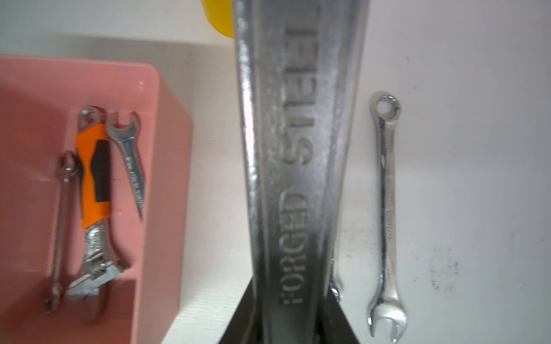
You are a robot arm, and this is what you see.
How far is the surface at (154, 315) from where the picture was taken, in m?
0.177
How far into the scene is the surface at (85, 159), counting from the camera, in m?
0.228
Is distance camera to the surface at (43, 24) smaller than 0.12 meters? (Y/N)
N
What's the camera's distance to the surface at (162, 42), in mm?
256
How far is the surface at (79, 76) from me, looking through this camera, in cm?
18.6
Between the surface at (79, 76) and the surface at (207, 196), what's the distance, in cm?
15.1
